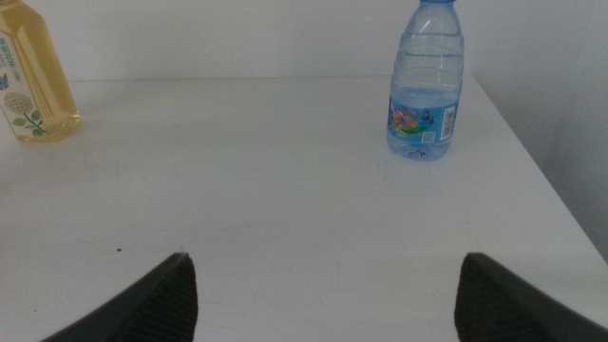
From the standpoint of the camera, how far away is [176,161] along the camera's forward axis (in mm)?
448

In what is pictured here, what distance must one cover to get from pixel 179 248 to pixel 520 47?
0.513 metres

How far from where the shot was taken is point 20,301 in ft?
0.999

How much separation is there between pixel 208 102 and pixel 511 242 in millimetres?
389

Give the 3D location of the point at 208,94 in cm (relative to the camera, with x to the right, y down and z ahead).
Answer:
(-12.8, -10.1, 57.6)

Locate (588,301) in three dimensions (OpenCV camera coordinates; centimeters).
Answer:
(19.2, 8.9, 29.1)

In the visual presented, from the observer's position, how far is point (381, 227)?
36.1 cm

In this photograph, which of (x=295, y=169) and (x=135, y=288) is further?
(x=295, y=169)

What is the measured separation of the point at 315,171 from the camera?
42.8cm

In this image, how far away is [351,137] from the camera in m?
0.481

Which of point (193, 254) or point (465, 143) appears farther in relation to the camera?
point (465, 143)

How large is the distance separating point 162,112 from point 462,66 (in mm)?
352

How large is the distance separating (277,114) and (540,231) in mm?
310

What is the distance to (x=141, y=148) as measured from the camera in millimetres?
469

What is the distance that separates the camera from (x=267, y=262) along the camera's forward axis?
1.086 feet

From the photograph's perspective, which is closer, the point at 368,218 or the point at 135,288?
the point at 135,288

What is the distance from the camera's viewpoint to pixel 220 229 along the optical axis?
0.363 metres

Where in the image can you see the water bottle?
[427, 86]
